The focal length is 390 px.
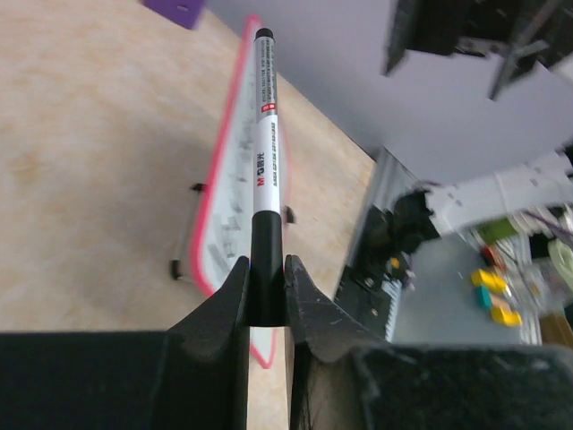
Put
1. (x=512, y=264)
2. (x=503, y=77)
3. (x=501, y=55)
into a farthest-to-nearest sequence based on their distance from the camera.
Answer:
(x=512, y=264) > (x=501, y=55) > (x=503, y=77)

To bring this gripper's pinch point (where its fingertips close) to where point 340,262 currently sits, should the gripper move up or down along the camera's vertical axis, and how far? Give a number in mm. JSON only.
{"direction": "down", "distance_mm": 65}

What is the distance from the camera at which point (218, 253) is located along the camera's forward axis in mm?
314

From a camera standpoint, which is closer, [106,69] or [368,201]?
[106,69]

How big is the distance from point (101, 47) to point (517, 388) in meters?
0.696

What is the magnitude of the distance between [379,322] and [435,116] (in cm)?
48.0

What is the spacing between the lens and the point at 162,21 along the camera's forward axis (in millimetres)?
703

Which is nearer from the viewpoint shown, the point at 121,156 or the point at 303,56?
the point at 121,156

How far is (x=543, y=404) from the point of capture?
30 mm

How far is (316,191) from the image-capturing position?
74.1cm

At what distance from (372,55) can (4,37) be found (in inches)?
25.76

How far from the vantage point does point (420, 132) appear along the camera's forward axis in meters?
0.902

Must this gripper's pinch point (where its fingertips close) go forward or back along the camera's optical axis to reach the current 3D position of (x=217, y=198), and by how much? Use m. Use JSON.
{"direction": "forward", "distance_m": 0.166}

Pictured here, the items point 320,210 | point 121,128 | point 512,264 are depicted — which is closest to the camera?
point 121,128

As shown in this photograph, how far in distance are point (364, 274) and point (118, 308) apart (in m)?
0.428

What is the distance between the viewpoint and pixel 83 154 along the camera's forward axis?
1.614ft

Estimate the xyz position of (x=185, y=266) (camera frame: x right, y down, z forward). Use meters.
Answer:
(-0.134, 0.068, 0.507)

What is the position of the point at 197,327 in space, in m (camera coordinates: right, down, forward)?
(-0.019, 0.023, 0.080)

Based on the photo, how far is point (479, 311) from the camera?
2.876ft

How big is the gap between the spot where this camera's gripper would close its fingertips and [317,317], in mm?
64

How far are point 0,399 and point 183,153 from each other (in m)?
0.589

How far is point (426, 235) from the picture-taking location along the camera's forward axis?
0.643m

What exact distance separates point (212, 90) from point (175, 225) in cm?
29.4

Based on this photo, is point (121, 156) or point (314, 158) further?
point (314, 158)

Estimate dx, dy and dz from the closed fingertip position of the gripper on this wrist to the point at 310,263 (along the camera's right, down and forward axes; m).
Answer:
(0.045, 0.062, 0.497)

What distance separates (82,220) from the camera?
45.4cm

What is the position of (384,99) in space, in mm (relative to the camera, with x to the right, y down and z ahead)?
(219, -258, 877)
